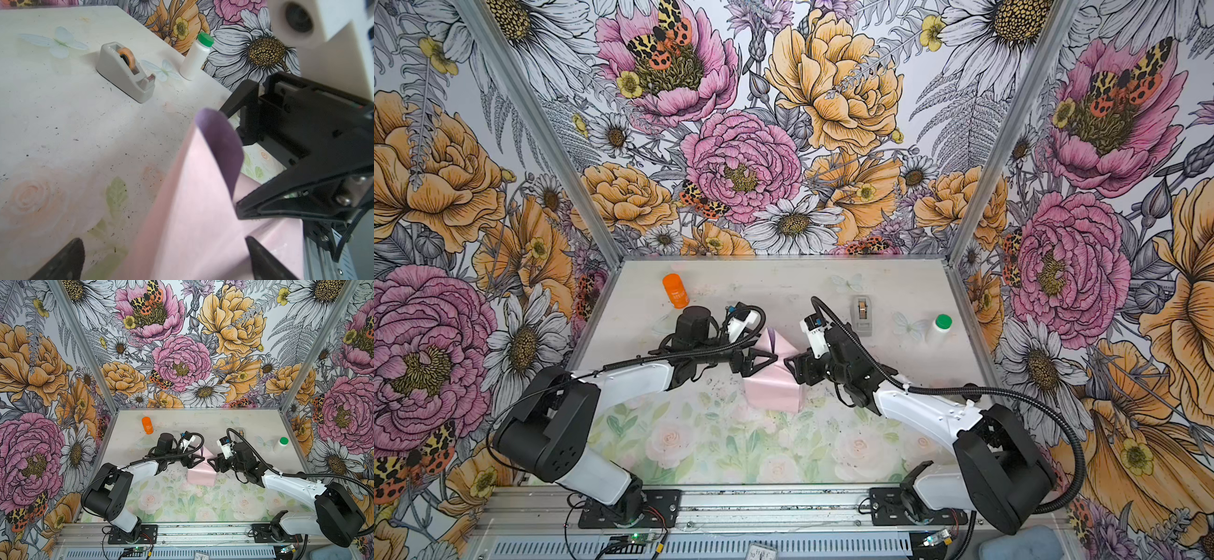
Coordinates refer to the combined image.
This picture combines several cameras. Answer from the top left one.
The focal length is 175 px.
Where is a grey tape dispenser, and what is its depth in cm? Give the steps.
Position in the image: (126, 72)
Edges: (115, 85), (135, 59)
Size in pixels = √((135 - 115)² + (85 - 59)²) = 33 px
Physical size ≈ 6.2 cm
Depth = focal length · physical size / size in pixels = 175 · 6.2 / 33 = 32.9 cm
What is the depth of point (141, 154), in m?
0.281
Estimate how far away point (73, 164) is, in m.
0.227
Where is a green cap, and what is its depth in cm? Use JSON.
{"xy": [206, 39], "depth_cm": 42.9}
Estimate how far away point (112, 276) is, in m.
0.179
